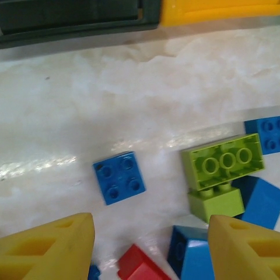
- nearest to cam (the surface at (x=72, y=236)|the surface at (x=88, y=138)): surface at (x=72, y=236)
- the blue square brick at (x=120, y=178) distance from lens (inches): 7
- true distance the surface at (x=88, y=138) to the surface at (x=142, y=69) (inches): 3
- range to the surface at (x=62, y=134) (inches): 7
